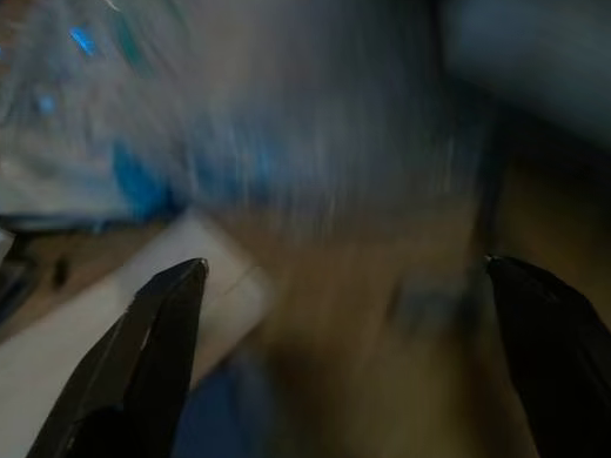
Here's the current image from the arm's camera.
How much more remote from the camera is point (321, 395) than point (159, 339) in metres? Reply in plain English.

I'd say 0.048m.

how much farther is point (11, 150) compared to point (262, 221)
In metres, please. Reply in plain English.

0.026m more distance.

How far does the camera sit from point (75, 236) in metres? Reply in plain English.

Approximately 0.173m.

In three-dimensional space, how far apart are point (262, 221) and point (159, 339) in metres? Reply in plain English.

0.082m

